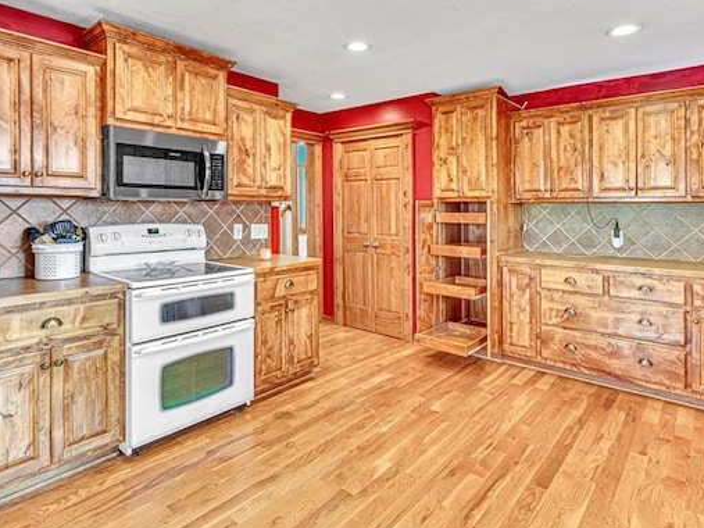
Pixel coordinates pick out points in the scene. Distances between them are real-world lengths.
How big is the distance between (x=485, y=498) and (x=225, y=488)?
1.21m

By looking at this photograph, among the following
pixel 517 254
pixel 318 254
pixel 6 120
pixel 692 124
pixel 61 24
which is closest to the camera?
pixel 6 120

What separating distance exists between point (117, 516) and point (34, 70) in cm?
219

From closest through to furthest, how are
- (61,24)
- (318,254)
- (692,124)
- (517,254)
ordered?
(61,24)
(692,124)
(517,254)
(318,254)

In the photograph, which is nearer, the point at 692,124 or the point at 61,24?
the point at 61,24

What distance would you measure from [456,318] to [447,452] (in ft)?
7.65

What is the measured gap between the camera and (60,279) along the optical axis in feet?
8.45

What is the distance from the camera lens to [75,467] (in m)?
2.37

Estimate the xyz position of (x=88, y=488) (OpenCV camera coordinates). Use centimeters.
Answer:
(-124, 106, 224)

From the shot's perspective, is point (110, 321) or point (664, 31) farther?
point (664, 31)

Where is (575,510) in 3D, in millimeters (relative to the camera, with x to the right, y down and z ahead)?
(976, 1078, 2078)

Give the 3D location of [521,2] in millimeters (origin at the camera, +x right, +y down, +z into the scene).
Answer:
(893, -1378, 2565)

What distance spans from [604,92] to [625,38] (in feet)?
3.07

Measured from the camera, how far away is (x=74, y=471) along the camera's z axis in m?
2.36

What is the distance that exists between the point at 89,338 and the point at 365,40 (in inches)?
93.9

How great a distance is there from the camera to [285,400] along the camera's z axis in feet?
10.9

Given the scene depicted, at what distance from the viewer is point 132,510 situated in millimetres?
2075

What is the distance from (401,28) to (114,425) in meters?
2.76

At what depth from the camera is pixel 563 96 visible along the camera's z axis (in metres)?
4.13

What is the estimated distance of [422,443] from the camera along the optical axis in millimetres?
2698

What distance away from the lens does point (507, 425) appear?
9.62 feet

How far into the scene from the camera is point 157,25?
2846mm

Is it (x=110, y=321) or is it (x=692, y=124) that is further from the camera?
(x=692, y=124)
